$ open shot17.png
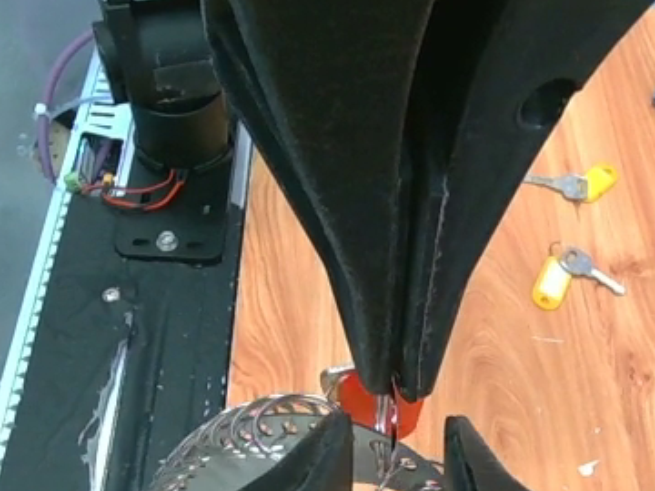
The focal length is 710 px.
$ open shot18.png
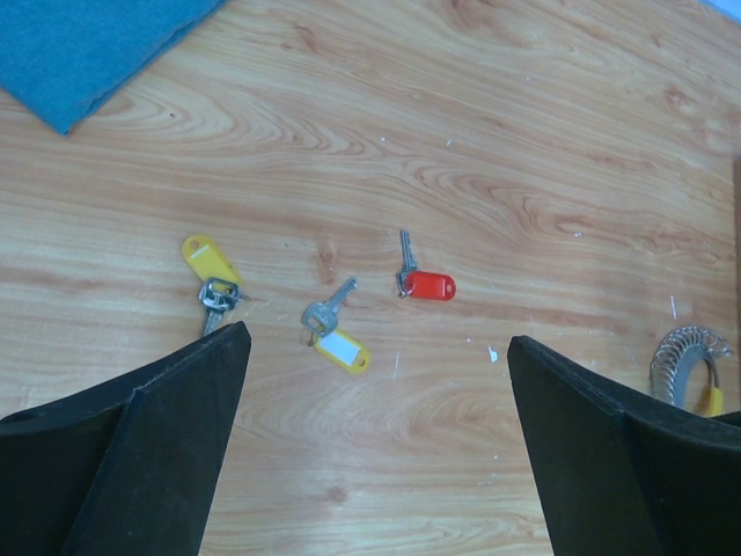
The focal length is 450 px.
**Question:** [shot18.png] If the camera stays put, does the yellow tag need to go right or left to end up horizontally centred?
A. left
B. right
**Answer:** B

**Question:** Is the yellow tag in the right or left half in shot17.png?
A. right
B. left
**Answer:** A

